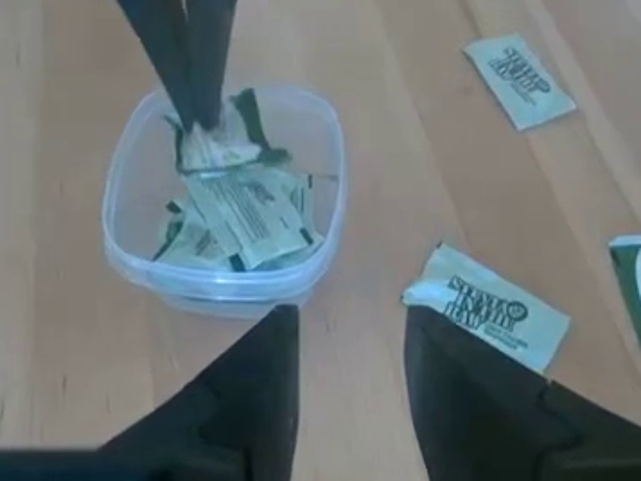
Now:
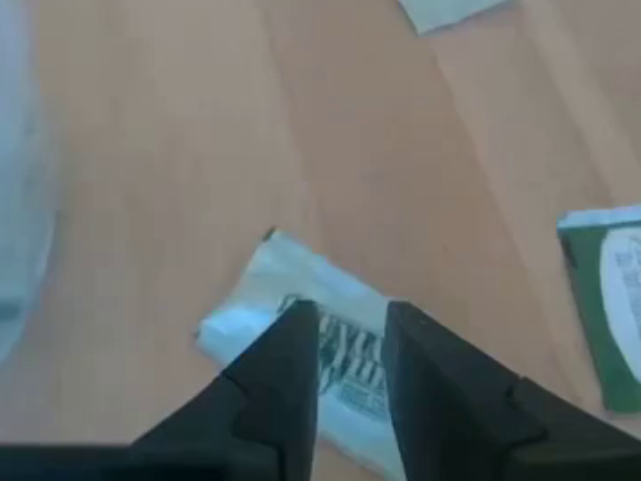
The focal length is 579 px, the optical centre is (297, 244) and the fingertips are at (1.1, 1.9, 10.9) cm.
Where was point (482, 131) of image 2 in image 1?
[560, 188]
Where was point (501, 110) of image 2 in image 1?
[572, 176]
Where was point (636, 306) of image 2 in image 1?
out of view
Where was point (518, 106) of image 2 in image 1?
[582, 174]
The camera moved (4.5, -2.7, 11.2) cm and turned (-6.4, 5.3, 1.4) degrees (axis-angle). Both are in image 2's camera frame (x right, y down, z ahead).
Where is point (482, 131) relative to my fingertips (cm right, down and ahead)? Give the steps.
Same point in image 1: (560, 188)
Lens distortion: small, but the point shifts too little to triangulate reliably
Depth: about 16.2 cm
Right of the camera = (x - centre x) * depth / focal length = (482 - 297) * 16.2 / 579 = 5.2 cm
Down from the camera = (y - centre y) * depth / focal length = (131 - 244) * 16.2 / 579 = -3.2 cm
Offset = (right, down, depth) - fingertips = (5.2, -3.2, 16.2) - (1.1, 1.9, 10.9) = (4.1, -5.1, 5.3) cm
Is that point where the fingertips would close? no
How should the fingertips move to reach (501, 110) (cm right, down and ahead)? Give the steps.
Same point in image 1: (572, 176)
Lens distortion: small, but the point shifts too little to triangulate reliably
Depth: about 16.6 cm
Right of the camera = (x - centre x) * depth / focal length = (501 - 297) * 16.6 / 579 = 5.8 cm
Down from the camera = (y - centre y) * depth / focal length = (110 - 244) * 16.6 / 579 = -3.8 cm
Offset = (right, down, depth) - fingertips = (5.8, -3.8, 16.6) - (1.1, 1.9, 10.9) = (4.7, -5.7, 5.7) cm
Is that point where the fingertips would close? no
